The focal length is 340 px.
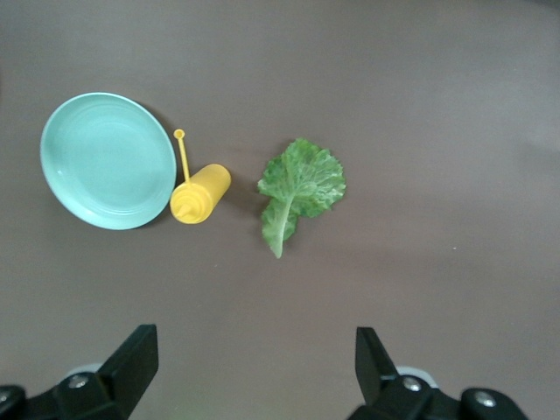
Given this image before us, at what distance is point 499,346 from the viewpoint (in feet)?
1.88

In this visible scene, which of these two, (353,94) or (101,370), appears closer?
(101,370)

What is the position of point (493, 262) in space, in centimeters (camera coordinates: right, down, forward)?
(33.5, 8.2, 53.3)

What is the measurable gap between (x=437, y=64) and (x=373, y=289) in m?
0.35

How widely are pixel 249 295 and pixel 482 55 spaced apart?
490 millimetres

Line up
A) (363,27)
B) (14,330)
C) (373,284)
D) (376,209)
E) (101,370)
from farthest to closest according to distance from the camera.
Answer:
(14,330) → (373,284) → (376,209) → (363,27) → (101,370)

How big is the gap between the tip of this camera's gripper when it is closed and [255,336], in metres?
0.45

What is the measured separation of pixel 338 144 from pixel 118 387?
431mm

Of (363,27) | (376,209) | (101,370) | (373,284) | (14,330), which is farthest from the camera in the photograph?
(14,330)

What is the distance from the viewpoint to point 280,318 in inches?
22.63

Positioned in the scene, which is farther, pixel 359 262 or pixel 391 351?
pixel 391 351

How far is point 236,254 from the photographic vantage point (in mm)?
546

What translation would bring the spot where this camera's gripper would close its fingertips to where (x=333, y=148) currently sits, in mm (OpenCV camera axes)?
(86, -152, 329)

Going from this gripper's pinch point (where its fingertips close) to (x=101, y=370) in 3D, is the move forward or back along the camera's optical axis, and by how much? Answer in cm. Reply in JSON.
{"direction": "back", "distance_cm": 4.9}

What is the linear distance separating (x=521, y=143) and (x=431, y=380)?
1.382 feet

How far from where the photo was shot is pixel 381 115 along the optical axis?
1.567 feet

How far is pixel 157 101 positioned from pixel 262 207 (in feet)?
0.71

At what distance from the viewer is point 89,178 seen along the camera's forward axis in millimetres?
515

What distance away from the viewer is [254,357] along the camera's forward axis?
599 mm

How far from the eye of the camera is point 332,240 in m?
0.53

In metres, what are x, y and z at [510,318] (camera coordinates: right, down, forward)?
(0.381, 0.179, 0.559)

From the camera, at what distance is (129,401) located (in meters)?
0.12

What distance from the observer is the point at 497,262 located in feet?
1.75

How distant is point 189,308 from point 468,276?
46.4cm

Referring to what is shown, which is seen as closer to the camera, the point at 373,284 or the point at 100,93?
the point at 100,93

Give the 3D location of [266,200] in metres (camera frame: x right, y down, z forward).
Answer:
(-0.024, -0.016, 0.520)

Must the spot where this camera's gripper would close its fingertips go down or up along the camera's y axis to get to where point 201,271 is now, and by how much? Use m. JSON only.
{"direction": "down", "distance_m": 0.039}
